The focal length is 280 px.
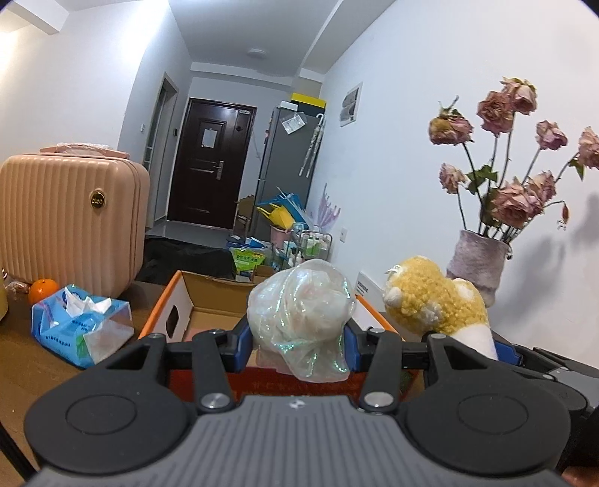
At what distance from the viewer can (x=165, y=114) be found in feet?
10.85

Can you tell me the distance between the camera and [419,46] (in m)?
1.11

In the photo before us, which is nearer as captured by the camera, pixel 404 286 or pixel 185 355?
pixel 185 355

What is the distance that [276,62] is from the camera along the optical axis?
337.0 centimetres

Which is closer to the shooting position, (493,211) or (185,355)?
(185,355)

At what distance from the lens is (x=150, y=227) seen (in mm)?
3705

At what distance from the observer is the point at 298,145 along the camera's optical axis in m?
2.88

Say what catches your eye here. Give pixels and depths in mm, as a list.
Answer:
- open red cardboard box (165,315): 323 mm
- shiny translucent soft ball (303,318): 117 mm
- blue tissue pack (81,330): 249 mm
- pink suitcase (71,221): 326 mm

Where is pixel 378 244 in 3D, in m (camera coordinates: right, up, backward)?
(0.423, 0.031, -1.437)

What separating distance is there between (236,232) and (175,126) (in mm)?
1959

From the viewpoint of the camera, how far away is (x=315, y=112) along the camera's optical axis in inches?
113.23

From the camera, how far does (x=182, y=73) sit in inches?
130.16

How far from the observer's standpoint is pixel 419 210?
3.689 feet

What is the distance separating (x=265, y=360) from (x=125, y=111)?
9.256 feet

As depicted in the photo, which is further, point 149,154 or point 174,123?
point 174,123

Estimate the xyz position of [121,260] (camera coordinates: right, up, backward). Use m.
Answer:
(-0.279, -0.016, -0.380)

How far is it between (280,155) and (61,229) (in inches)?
108.03

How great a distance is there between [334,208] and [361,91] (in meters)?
0.97
